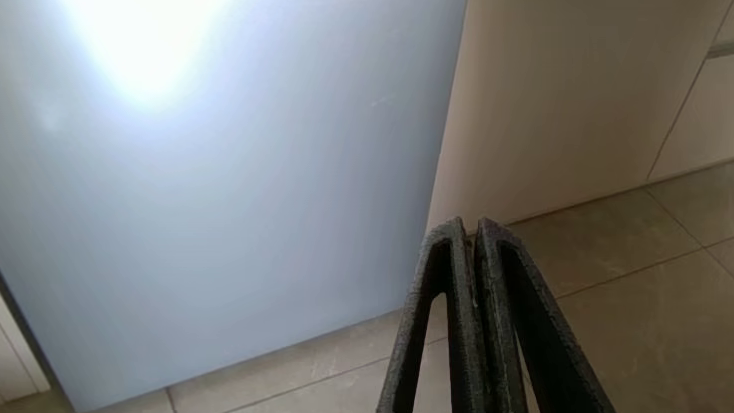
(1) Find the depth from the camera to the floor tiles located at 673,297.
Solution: 1.343m.
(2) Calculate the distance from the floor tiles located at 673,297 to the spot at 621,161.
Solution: 0.315m.
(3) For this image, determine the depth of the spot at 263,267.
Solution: 1.010m.
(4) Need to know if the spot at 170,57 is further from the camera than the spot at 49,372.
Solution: No.
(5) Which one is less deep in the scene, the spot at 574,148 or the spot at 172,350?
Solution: The spot at 172,350.
